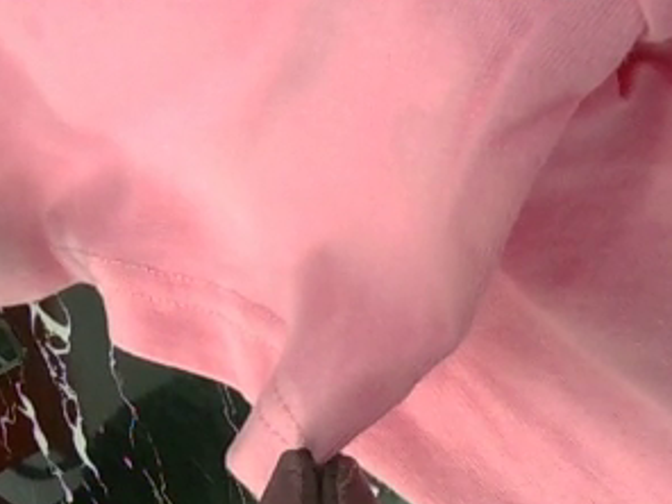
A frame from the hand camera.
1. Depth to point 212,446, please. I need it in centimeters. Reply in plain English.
Point 212,446 lies at roughly 26.1 centimeters from the camera.
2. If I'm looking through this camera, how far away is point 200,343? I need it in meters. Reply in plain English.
The depth of point 200,343 is 0.220 meters.
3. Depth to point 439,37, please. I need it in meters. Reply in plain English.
The distance from the camera to point 439,37 is 0.140 meters.
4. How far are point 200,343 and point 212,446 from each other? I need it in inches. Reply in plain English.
The distance from point 200,343 to point 212,446 is 2.1 inches.
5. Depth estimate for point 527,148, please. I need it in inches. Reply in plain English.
The distance from the camera to point 527,148 is 5.5 inches.
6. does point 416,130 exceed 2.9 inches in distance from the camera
yes
